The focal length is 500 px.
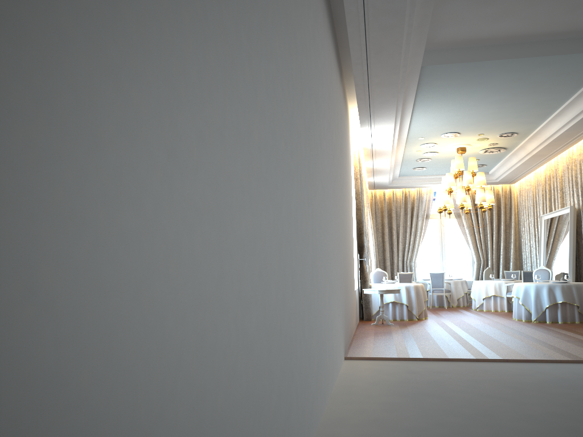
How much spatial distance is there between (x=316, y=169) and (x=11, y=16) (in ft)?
11.9

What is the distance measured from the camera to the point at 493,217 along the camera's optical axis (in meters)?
17.4

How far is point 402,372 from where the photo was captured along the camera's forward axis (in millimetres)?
5899

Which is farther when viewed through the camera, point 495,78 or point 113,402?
point 495,78

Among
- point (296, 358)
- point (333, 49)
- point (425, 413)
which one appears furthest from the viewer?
point (333, 49)

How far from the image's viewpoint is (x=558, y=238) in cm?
1283

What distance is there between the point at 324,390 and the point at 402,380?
143 centimetres

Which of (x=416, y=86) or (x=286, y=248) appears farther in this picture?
(x=416, y=86)

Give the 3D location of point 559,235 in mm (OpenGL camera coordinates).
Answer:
(6767, -439, -12754)

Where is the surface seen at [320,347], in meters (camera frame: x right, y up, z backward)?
(0.24, -1.08, -4.21)

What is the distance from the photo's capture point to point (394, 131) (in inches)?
423

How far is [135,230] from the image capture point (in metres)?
1.06

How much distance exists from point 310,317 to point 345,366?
9.85 ft

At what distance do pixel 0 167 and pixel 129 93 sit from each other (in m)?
0.42

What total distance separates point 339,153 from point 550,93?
4677 mm

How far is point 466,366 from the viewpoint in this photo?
6.26m

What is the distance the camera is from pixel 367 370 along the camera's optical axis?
6099 millimetres

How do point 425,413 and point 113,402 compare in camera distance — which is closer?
point 113,402

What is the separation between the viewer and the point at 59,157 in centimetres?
81

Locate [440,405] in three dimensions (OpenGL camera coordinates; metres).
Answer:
(1.32, -1.65, -4.46)

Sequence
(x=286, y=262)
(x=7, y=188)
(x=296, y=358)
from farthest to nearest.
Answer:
(x=296, y=358)
(x=286, y=262)
(x=7, y=188)

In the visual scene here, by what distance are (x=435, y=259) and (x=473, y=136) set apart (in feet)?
42.7

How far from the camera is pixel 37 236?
756mm
